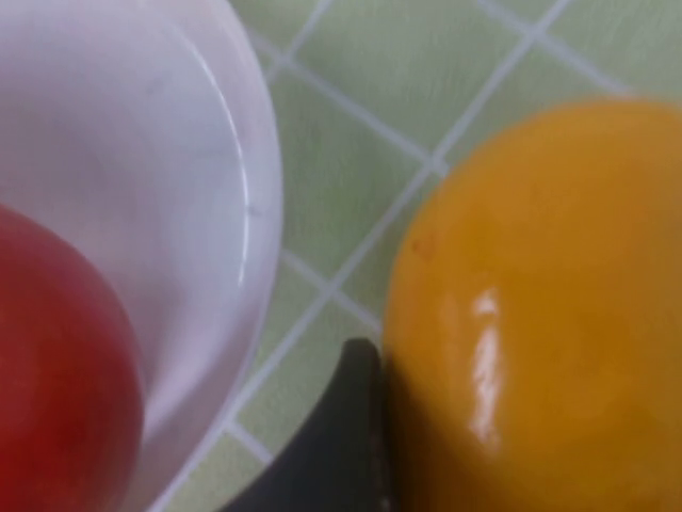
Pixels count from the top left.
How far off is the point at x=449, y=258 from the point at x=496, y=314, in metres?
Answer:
They're about 0.012 metres apart.
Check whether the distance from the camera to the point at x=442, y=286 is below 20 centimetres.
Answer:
yes
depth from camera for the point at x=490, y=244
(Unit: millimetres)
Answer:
96 millimetres.
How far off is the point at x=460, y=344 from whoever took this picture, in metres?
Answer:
Estimated at 0.096 metres.
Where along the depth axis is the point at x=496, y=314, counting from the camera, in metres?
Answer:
It's about 0.093 metres away.
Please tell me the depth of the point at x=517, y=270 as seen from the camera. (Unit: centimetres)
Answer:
It's about 9.3 centimetres away.
